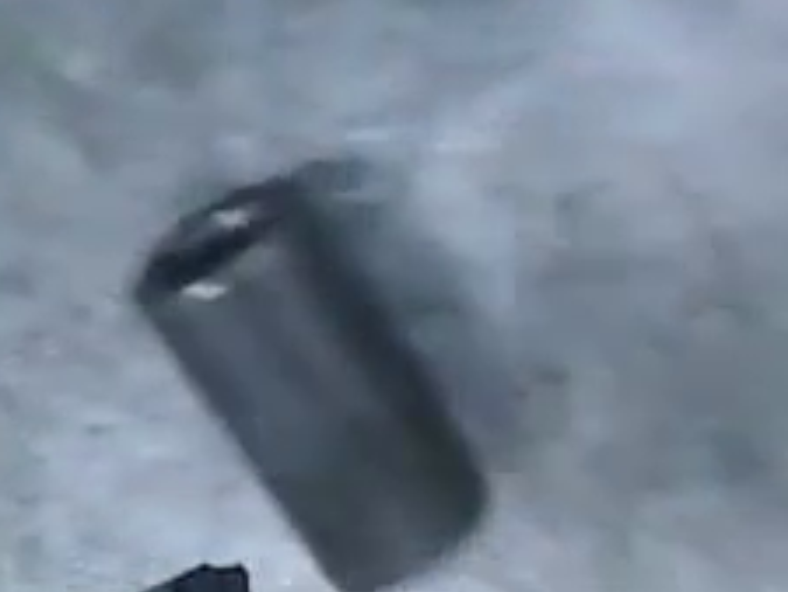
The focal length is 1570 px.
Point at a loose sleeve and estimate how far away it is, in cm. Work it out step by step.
Pixel: (313, 380)
Edge pixels: (203, 210), (433, 562)
Apparent size = √((433 − 203)² + (562 − 210)²) = 420 px
Real size ≈ 3.7 cm
Depth = focal length × real size ÷ apparent size = 1570 × 3.7 ÷ 420 = 13.8 cm
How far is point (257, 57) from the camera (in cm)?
13.4
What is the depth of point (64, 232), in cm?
14.1
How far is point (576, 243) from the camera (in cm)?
14.2
